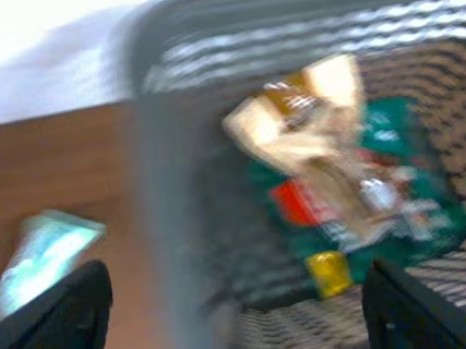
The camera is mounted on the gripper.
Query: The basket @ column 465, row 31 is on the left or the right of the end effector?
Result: right
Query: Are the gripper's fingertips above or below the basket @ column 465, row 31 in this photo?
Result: below
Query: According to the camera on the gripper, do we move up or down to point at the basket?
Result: up
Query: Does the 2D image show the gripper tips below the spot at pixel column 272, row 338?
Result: no
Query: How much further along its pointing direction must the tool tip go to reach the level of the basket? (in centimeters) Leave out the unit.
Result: 35.8
